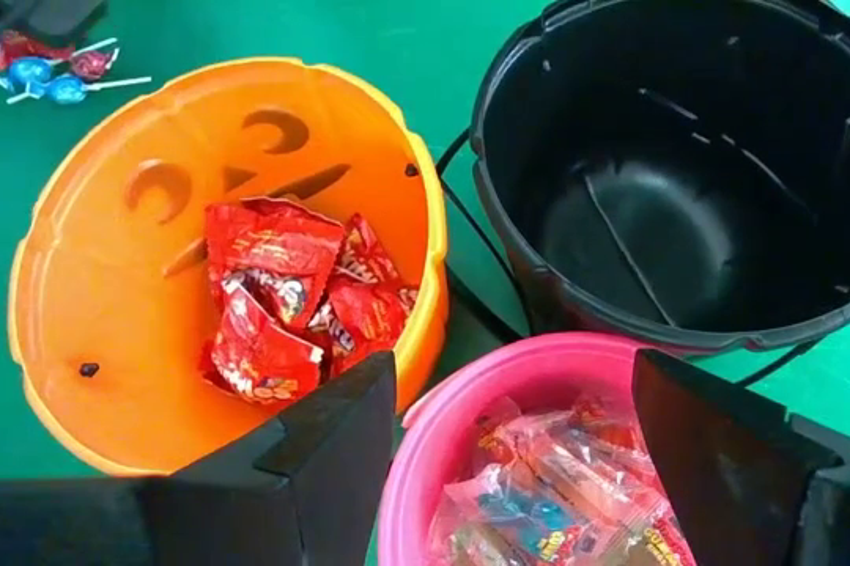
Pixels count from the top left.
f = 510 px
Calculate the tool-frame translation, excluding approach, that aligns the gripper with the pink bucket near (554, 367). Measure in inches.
Right by 0.9 inches, down by 2.0 inches

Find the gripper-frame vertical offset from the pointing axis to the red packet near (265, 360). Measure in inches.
Down by 2.9 inches

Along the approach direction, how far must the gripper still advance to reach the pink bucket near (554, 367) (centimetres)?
About 9.0 centimetres

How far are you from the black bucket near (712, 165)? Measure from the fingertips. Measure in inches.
About 10.1 inches

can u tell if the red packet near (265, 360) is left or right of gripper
Left

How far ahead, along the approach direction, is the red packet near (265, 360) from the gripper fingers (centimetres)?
About 13.7 centimetres

